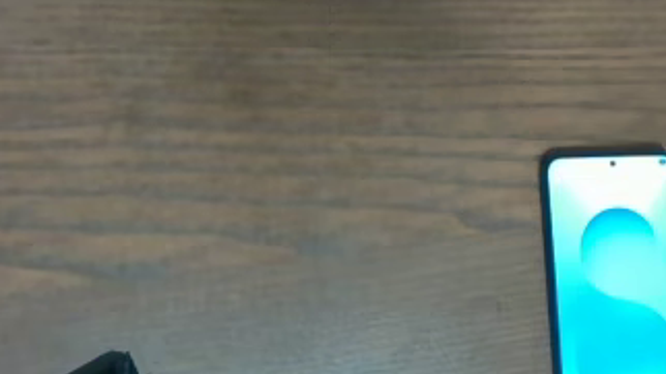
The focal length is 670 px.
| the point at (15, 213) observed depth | 0.309 m |
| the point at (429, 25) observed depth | 0.334 m |
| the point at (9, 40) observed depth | 0.317 m |
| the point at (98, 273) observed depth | 0.310 m |
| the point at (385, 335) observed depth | 0.316 m |
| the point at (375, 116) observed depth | 0.327 m |
